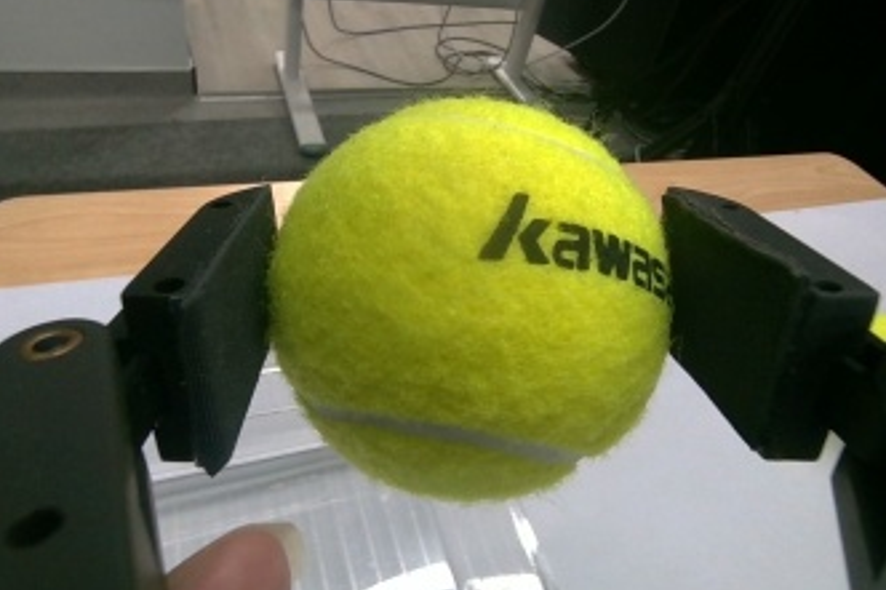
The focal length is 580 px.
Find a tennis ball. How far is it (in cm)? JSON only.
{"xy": [471, 268], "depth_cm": 6.4}
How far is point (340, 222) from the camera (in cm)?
7.0
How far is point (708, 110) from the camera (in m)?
1.550
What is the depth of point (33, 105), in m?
1.484
